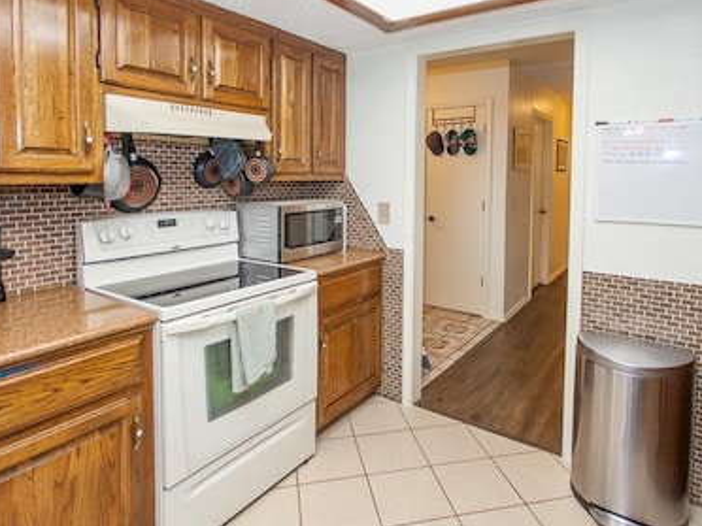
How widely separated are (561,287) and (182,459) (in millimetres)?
5009

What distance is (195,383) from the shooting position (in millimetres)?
1758

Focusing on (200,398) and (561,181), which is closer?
(200,398)

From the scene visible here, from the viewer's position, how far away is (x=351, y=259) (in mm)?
2659

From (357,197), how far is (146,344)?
1.62 m

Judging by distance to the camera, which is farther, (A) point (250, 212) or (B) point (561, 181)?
(B) point (561, 181)

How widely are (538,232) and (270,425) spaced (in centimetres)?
439

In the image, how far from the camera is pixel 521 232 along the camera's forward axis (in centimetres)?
475

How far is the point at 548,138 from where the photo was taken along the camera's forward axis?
536 centimetres

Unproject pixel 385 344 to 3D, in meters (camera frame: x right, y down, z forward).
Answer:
(0.22, 0.48, 2.94)

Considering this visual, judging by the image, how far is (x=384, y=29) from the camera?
7.49ft

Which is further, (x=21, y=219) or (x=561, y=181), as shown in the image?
(x=561, y=181)

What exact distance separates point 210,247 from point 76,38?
1090mm

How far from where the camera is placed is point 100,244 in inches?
78.0

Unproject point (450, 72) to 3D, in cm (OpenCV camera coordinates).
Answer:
(95, -183, 432)

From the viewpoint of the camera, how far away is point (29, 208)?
6.09 feet

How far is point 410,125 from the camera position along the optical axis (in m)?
2.64

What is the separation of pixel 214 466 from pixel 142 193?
3.77ft

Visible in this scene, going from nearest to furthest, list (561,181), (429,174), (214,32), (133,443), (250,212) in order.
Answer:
(133,443) < (214,32) < (250,212) < (429,174) < (561,181)

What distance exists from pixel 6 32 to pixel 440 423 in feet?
8.39

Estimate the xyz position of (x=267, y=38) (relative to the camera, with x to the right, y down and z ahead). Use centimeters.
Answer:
(-41, -112, 228)

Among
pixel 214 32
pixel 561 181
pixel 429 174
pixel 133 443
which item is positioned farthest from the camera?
pixel 561 181

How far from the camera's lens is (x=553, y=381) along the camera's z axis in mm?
3122
